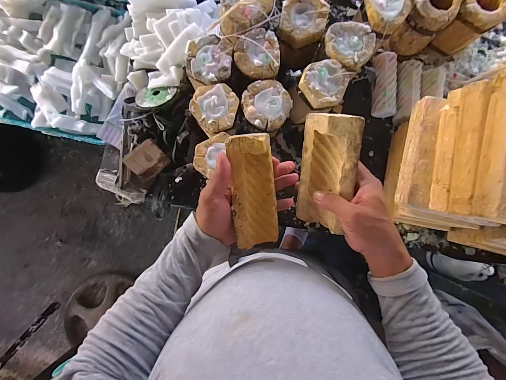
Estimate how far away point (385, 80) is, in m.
0.61
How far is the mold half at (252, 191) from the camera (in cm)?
37.3
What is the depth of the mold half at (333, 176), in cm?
37.2
